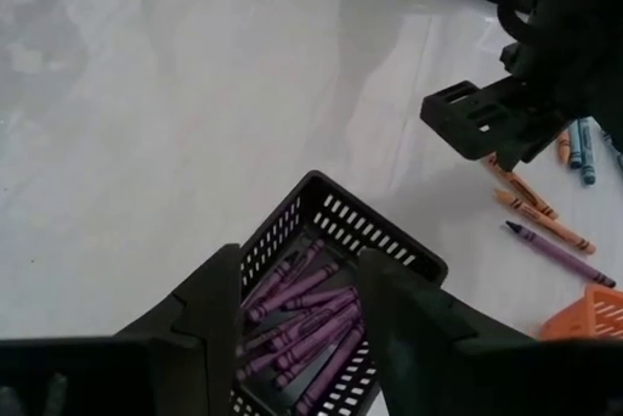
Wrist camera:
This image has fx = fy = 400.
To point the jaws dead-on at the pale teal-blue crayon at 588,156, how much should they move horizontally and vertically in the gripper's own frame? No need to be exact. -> right 302 millimeters, down 38 millimeters
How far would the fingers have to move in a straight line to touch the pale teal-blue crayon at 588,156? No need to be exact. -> about 407 millimeters
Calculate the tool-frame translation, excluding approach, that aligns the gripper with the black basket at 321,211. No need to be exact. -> right 34 millimeters, down 58 millimeters
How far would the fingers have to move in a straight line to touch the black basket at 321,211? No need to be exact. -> about 194 millimeters
